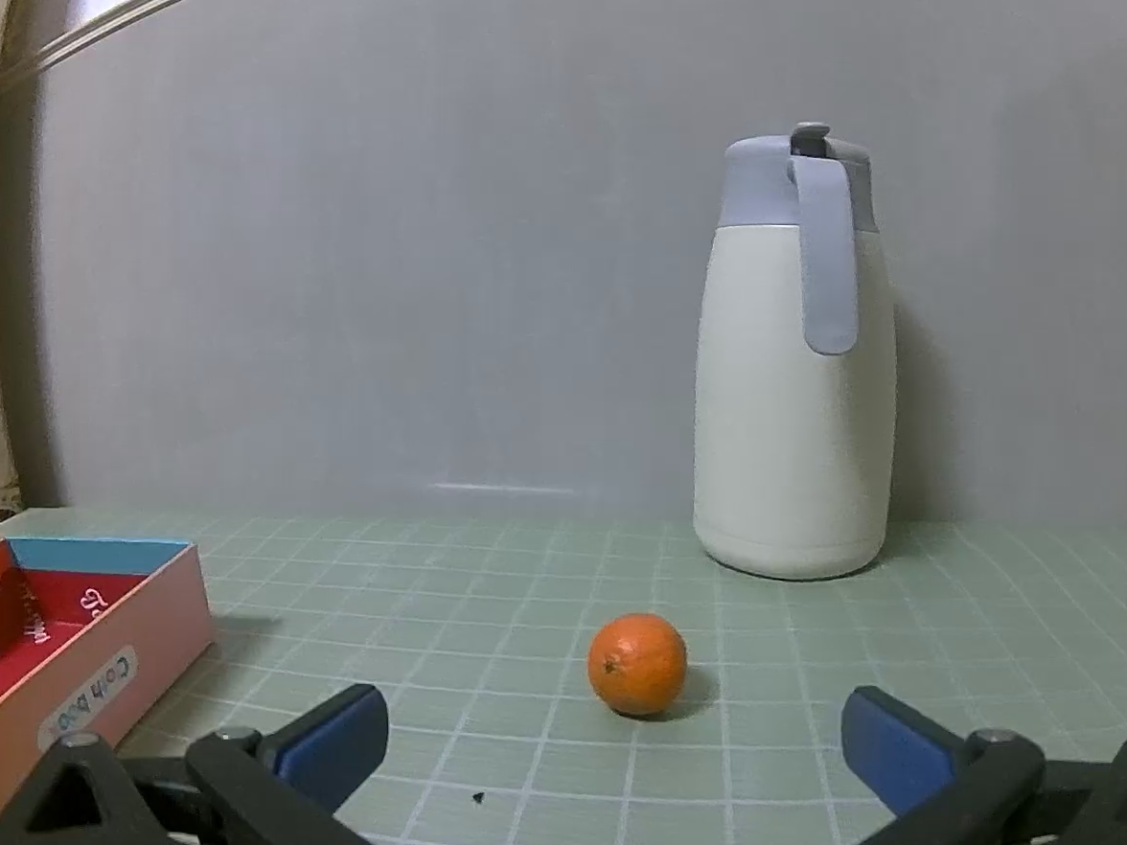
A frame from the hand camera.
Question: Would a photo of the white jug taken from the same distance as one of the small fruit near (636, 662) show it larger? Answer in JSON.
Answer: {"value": "yes"}

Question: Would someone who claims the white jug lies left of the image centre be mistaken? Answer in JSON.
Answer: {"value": "yes"}

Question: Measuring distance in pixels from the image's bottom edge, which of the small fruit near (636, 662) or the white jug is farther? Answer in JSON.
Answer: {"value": "the white jug"}

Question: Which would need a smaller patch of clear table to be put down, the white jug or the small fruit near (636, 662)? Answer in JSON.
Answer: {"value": "the small fruit"}

